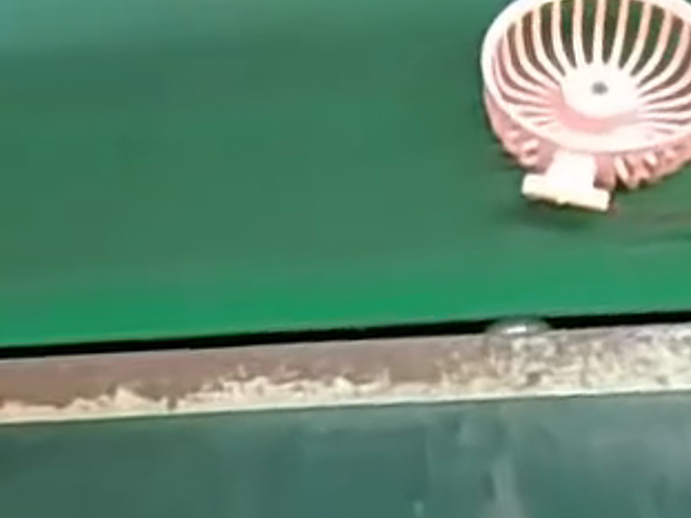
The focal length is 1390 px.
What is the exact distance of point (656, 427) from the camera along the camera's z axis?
0.444 m

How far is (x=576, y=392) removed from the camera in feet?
1.506

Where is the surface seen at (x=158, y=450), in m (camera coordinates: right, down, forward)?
(-0.061, 0.062, 0.453)

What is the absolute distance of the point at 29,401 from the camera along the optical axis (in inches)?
18.59

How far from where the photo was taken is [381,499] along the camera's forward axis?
435 millimetres

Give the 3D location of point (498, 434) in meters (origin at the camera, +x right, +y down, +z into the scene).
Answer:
(0.049, 0.056, 0.447)

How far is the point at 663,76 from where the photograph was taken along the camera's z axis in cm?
53.0

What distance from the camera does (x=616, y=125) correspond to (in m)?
0.525

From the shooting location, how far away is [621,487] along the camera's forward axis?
0.433 m

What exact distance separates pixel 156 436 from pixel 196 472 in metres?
0.020

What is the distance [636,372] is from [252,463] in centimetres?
13.0

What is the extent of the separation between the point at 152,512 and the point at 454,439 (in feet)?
0.323

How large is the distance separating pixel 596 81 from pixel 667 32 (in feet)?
0.115

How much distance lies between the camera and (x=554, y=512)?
0.429 meters

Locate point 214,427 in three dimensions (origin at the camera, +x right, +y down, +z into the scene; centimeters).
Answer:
(-4.3, 5.5, 45.9)

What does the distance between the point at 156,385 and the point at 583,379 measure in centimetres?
14.3

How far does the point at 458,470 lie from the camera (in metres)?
0.438
